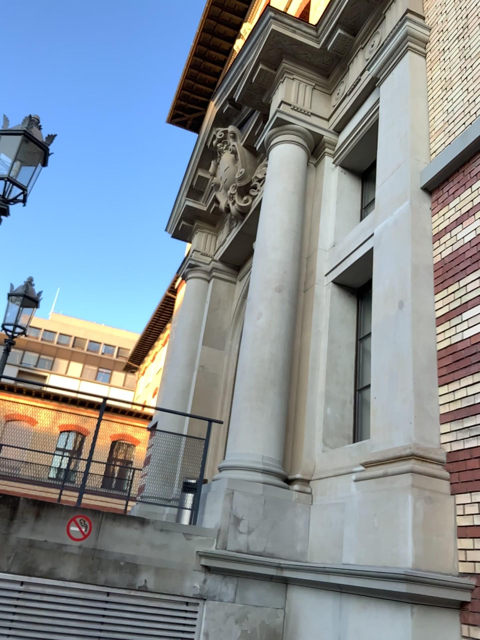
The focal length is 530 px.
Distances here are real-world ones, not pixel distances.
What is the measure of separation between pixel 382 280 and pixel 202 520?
8.65ft

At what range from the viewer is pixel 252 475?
4996 millimetres

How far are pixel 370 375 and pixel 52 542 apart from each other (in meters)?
2.89

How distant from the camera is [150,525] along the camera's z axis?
4488 millimetres

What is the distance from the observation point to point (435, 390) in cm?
396

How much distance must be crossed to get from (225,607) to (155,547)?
79 cm

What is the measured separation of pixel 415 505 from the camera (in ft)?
11.5

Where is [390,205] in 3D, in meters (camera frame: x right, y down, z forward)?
(1.39, -1.00, 4.93)

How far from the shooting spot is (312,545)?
4570 millimetres

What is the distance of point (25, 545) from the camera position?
161 inches

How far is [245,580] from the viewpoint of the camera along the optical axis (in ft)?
15.1

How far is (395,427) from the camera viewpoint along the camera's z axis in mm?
3941

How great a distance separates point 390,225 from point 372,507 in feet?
7.99

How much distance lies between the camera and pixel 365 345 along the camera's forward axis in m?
4.78

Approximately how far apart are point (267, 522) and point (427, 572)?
1.88m

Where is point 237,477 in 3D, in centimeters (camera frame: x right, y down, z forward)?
(-1, 152, 495)

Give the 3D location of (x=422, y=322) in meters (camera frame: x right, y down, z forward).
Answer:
(1.43, 0.07, 4.17)
